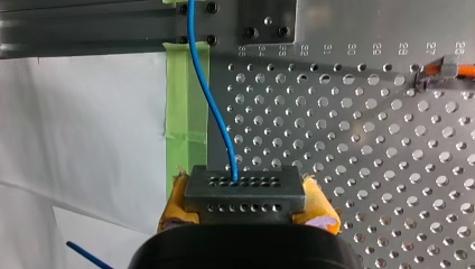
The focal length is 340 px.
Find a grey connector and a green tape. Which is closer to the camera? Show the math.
Grey connector: at (244, 187), depth ≈ 11.7 cm
Green tape: at (176, 112), depth ≈ 36.0 cm
Comparison: 11.7 < 36.0
Closer: grey connector
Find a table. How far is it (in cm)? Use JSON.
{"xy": [363, 139], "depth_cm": 29.5}
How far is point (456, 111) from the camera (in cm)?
26.8
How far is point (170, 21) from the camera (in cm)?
35.5
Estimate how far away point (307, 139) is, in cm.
31.3
